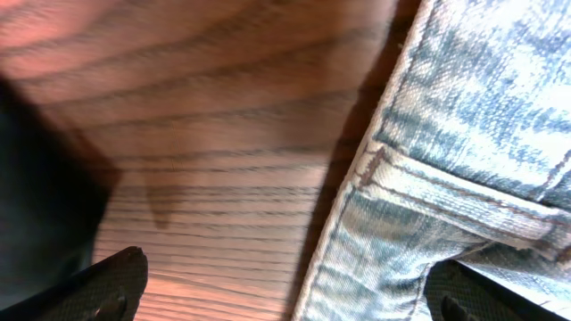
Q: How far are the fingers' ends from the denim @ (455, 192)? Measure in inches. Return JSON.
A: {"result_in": 2.2}
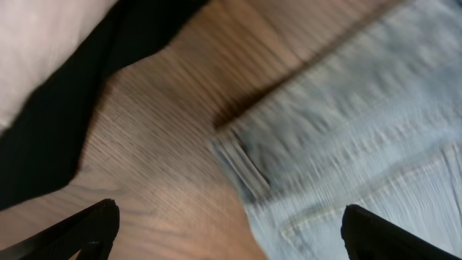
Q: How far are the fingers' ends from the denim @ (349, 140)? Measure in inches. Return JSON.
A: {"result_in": 4.5}
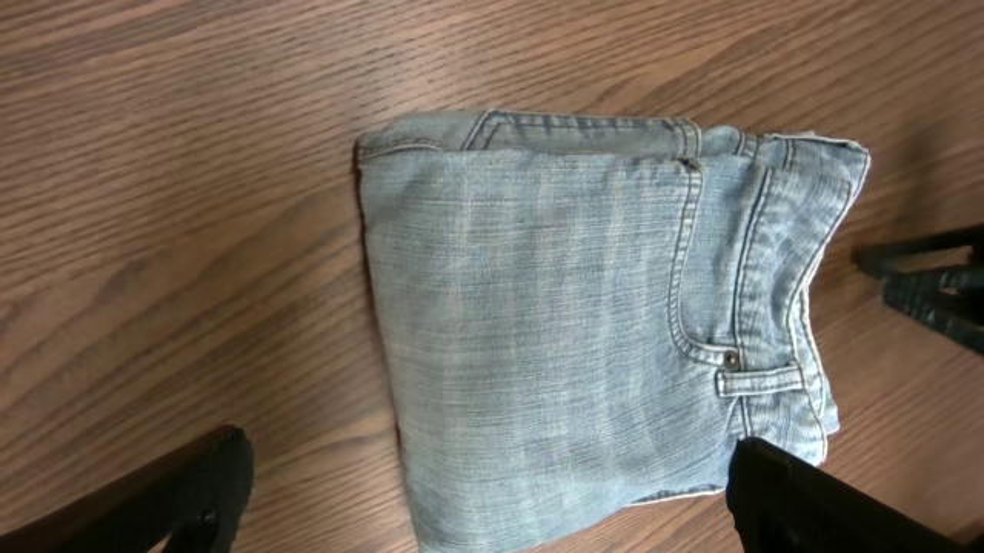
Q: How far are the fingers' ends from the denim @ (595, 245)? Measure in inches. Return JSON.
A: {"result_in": 6.0}
